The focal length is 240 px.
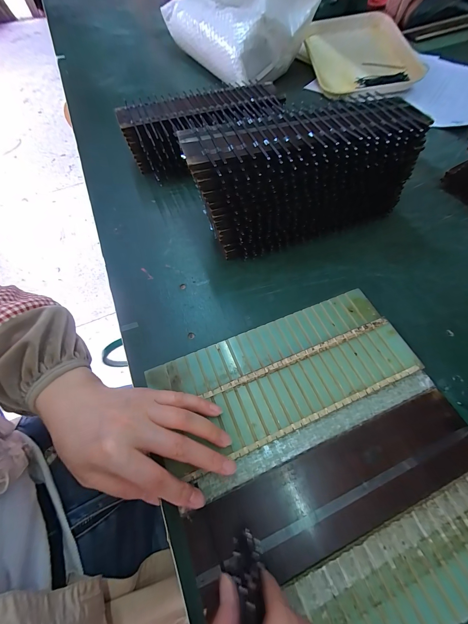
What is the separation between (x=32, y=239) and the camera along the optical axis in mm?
1345

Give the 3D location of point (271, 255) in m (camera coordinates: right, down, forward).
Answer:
(0.050, -0.077, 0.330)

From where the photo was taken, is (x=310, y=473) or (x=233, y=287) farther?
(x=233, y=287)

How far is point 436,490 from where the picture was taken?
8.08 inches

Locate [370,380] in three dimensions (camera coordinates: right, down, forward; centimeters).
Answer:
(13.8, 6.9, 24.5)

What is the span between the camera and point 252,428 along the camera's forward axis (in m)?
0.226

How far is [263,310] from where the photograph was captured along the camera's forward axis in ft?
0.959

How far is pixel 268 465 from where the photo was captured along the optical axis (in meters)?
0.215

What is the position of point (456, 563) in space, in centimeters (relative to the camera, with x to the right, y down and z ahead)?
(17.0, 19.2, 18.5)

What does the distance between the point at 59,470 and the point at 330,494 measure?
0.295 m

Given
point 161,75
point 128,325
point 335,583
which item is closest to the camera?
point 335,583

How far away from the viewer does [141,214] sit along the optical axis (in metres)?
0.376

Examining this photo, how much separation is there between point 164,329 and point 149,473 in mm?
143

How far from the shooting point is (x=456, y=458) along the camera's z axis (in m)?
0.216

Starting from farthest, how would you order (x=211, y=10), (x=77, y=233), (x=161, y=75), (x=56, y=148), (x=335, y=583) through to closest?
(x=56, y=148)
(x=77, y=233)
(x=161, y=75)
(x=211, y=10)
(x=335, y=583)

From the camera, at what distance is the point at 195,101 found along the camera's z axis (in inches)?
15.89

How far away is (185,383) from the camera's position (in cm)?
24.9

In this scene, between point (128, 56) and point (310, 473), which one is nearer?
point (310, 473)

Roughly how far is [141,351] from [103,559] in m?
0.212

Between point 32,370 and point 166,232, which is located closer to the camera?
point 32,370

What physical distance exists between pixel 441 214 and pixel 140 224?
455 mm

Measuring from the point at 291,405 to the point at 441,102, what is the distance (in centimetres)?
69.7

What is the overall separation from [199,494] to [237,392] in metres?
0.088
